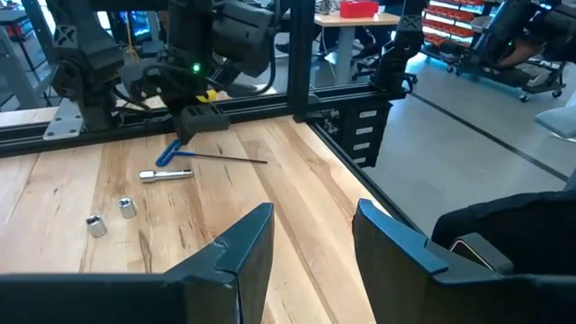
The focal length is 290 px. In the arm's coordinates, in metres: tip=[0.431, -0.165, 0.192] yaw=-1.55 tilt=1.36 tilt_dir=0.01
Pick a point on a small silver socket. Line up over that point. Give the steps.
Small silver socket: pixel (127, 206)
Spot straight below the gripper: below the image
Offset right in the image ≈ -0.206 m
Offset up in the image ≈ 0.189 m
Image right, in the arm's axes = (cos(yaw), sin(yaw)) = (cos(-1.55), sin(-1.55)) = (0.021, -1.000)
Image up, in the arm's axes = (-sin(yaw), cos(yaw)) = (1.000, 0.021)
Move = offset right × image right + offset up × image up = -0.206 × (0.021, -1.000) + 0.189 × (1.000, 0.021) = (0.185, 0.210) m
Target = tip + move = (0.431, -0.165) + (0.185, 0.210) = (0.616, 0.045) m
Length of the move = √(0.185² + 0.210²) = 0.280 m
Lined up before moving (within 0.02 m)? 0.280 ≥ 0.02, so no
